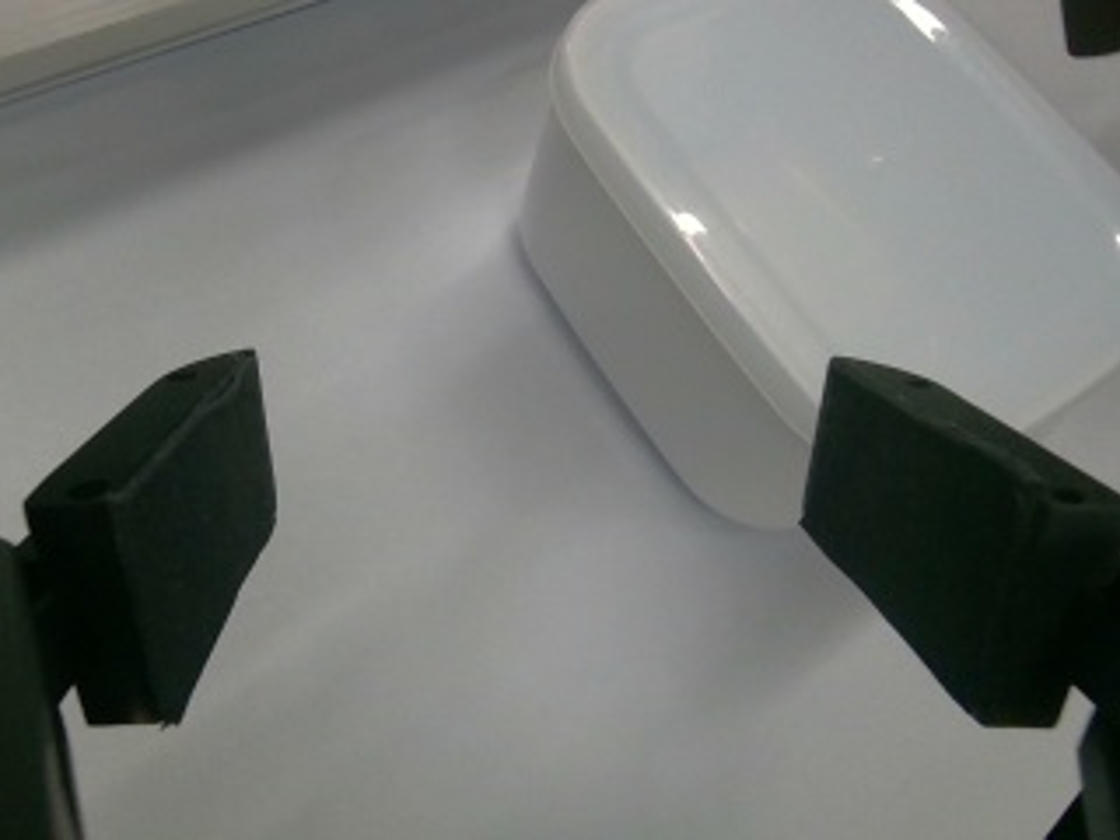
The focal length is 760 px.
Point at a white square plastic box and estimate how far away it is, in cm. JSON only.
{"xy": [817, 194], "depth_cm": 15.5}
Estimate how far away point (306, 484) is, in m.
0.174
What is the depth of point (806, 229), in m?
0.151
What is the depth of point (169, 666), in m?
0.079
